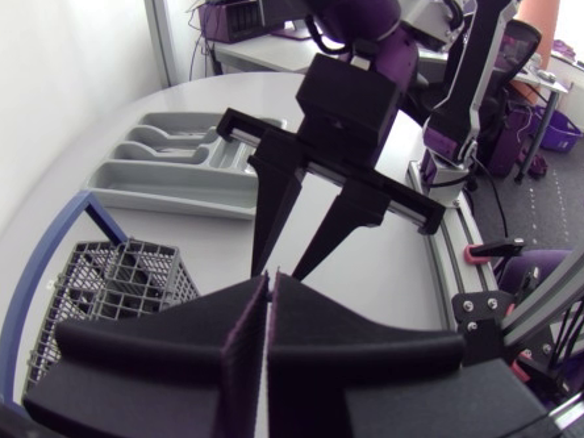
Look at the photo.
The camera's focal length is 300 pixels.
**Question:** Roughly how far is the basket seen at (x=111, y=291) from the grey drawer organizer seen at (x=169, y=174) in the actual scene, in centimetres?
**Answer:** approx 30.7cm

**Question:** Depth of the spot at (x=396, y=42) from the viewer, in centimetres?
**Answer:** Estimated at 16.3cm.

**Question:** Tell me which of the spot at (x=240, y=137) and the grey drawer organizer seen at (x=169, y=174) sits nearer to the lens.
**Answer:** The spot at (x=240, y=137), it seems.

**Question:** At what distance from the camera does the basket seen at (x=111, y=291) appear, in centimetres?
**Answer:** Roughly 24.7cm from the viewpoint.

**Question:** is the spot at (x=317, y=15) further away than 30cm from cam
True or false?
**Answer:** False.

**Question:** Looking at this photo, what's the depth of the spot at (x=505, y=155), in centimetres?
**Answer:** About 147.2cm.

